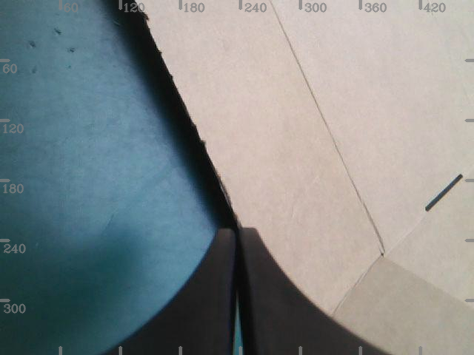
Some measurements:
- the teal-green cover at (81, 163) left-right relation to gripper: left
